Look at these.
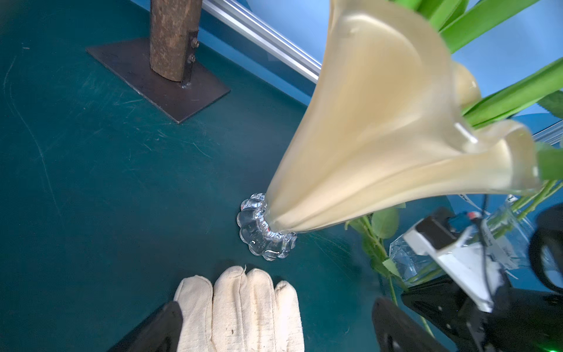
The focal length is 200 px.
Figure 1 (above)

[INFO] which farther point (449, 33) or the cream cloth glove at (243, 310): the cream cloth glove at (243, 310)
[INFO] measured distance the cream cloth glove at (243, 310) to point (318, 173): 15 cm
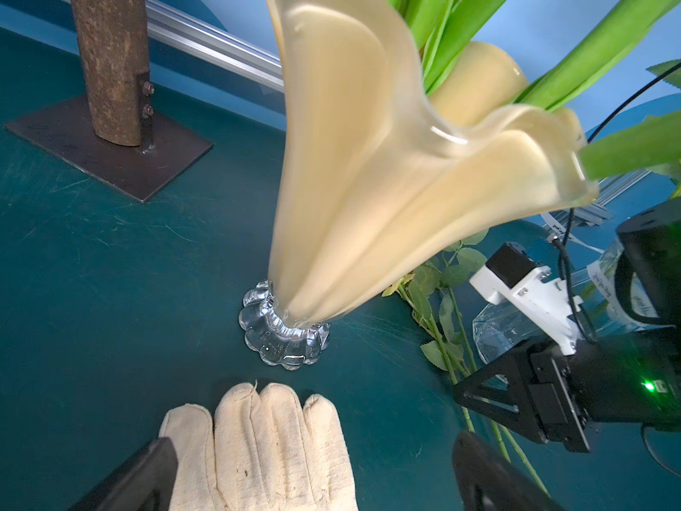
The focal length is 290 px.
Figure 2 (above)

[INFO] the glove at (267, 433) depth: 20 cm
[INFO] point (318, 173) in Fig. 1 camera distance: 14 cm
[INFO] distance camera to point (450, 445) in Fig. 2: 27 cm
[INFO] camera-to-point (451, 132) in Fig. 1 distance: 7 cm
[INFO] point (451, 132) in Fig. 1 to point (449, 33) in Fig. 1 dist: 12 cm
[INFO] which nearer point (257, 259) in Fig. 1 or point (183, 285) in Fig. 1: point (183, 285) in Fig. 1
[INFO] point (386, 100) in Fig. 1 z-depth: 9 cm
